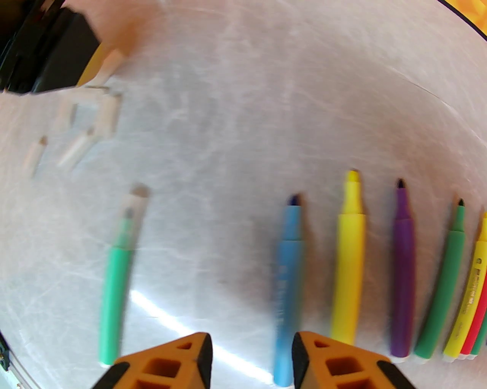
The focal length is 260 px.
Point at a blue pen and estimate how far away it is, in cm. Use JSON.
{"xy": [290, 253], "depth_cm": 13.7}
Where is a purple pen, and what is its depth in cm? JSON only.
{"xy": [405, 247], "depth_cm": 13.2}
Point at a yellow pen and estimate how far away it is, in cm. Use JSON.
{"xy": [350, 239], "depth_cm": 13.5}
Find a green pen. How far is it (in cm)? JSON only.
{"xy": [428, 338], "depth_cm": 12.2}
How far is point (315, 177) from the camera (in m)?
0.155
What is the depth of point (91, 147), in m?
0.171
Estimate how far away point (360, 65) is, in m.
0.163
